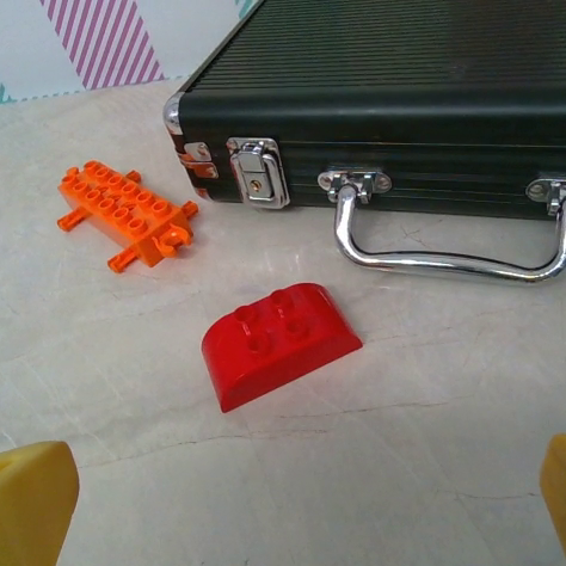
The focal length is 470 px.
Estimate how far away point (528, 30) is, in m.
0.216
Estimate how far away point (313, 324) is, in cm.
18.9
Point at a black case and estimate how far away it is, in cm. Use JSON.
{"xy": [437, 108], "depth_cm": 19.3}
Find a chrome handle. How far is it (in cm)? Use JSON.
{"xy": [455, 262], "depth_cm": 20.5}
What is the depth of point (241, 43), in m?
0.267
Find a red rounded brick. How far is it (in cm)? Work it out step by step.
Location: (280, 344)
Endpoints: (208, 372), (338, 309)
Apparent size = sqrt((338 - 208)^2 + (372 - 309)^2) = 144 px
Actual size ≈ 6.0 cm
Depth = focal length * actual size / apparent size = 470 * 6.0 / 144 = 19.6 cm
